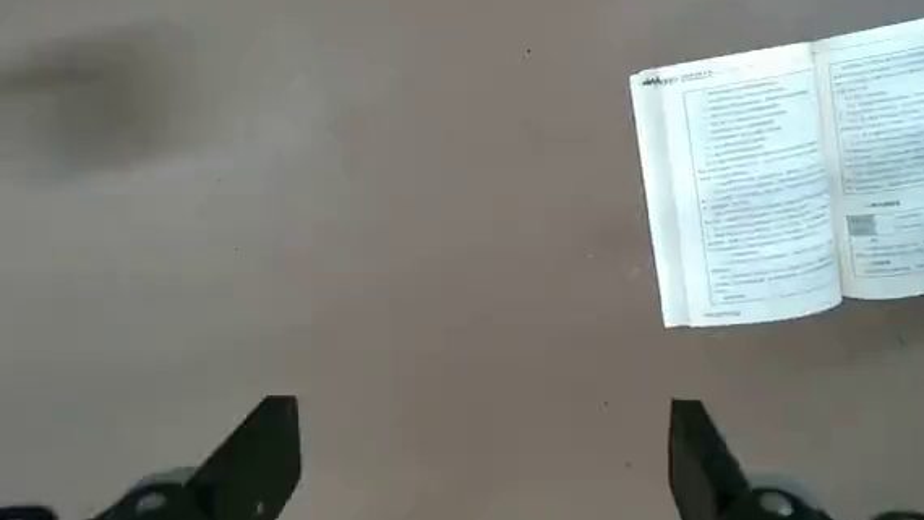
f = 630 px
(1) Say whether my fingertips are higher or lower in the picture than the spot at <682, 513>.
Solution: higher
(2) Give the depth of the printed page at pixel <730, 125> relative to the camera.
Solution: 53.4 centimetres
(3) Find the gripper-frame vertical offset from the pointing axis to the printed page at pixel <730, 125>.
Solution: up: 6.8 centimetres
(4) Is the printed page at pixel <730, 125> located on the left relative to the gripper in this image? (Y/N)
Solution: N
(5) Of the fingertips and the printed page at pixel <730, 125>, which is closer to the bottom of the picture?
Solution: the fingertips
